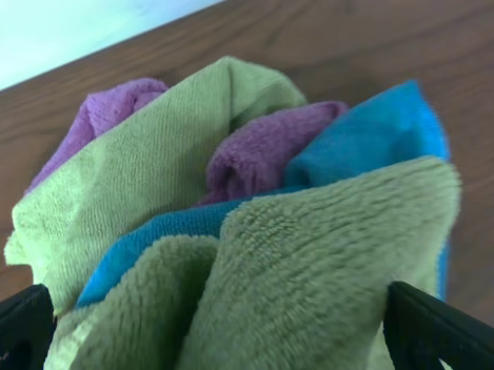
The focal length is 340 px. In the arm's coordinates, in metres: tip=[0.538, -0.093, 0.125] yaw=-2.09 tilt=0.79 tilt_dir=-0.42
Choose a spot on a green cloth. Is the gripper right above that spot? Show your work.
Green cloth: pixel (132, 179)
Spot straight below the gripper: (232, 314)
Gap right in the image ~ -0.046 m
Gap up in the image ~ 0.064 m
Image right, in the arm's axes = (cos(yaw), sin(yaw)) = (cos(-2.09), sin(-2.09)) = (-0.496, -0.868)
Image up, in the arm's axes = (-sin(yaw), cos(yaw)) = (0.868, -0.496)
Move = gap right * image right + gap up * image up = -0.046 * (-0.496, -0.868) + 0.064 * (0.868, -0.496) = (0.078, 0.008) m
Goal = tip + move = (0.538, -0.093) + (0.078, 0.008) = (0.616, -0.085) m
Length of the move = sqrt(0.078**2 + 0.008**2) = 0.078 m
Lined up (within 0.02 m)? 0.078 >= 0.02, so no
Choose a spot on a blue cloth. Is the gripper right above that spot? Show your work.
Blue cloth: pixel (387, 132)
Spot straight below the gripper: (232, 314)
Gap right in the image ~ 0.072 m
Gap up in the image ~ 0.073 m
Image right, in the arm's axes = (cos(yaw), sin(yaw)) = (cos(-2.09), sin(-2.09)) = (-0.496, -0.868)
Image up, in the arm's axes = (-sin(yaw), cos(yaw)) = (0.868, -0.496)
Move = gap right * image right + gap up * image up = 0.072 * (-0.496, -0.868) + 0.073 * (0.868, -0.496) = (0.028, -0.099) m
Goal = tip + move = (0.538, -0.093) + (0.028, -0.099) = (0.566, -0.192) m
Length of the move = sqrt(0.028**2 + (-0.099)**2) = 0.103 m
Lined up (within 0.02 m)? 0.103 >= 0.02, so no
